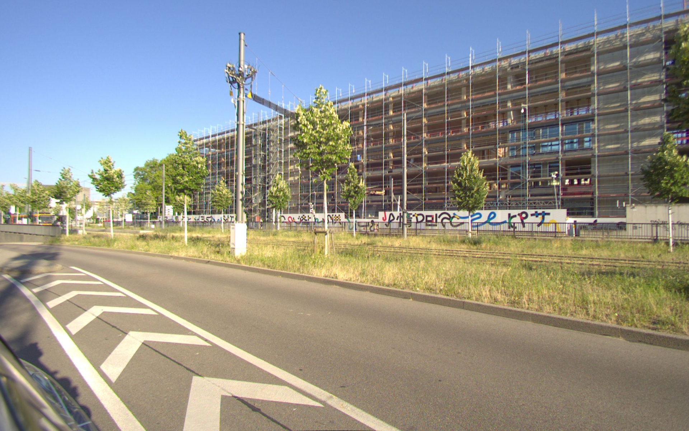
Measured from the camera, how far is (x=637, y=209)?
30.0m

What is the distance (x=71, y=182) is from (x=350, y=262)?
105 feet

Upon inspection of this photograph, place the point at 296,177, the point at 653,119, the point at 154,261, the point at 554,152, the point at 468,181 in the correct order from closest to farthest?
the point at 154,261 → the point at 468,181 → the point at 653,119 → the point at 554,152 → the point at 296,177

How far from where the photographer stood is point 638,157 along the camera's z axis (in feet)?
114

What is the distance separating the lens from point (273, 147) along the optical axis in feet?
225

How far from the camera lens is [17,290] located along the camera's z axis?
312 inches

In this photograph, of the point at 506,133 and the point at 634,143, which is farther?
the point at 506,133

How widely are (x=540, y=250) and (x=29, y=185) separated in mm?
51361

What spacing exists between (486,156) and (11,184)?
6010 centimetres

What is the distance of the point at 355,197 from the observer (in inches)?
1193

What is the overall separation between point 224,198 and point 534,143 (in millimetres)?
35991

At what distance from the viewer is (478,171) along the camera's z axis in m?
24.1

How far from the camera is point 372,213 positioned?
5352 cm

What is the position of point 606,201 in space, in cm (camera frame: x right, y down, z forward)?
(2699, -127, 3618)

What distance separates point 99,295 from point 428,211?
4428 cm

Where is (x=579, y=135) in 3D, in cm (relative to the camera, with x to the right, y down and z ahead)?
(2430, -773, 3619)

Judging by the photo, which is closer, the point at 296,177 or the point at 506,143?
the point at 506,143

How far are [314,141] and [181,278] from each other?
6.42 metres

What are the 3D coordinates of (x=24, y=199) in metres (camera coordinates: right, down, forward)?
(-32.32, -1.42, 36.77)

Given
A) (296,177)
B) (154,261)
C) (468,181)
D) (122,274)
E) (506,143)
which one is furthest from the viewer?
(296,177)

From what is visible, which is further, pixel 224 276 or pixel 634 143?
pixel 634 143

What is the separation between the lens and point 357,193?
30672mm

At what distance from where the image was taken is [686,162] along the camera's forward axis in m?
17.5
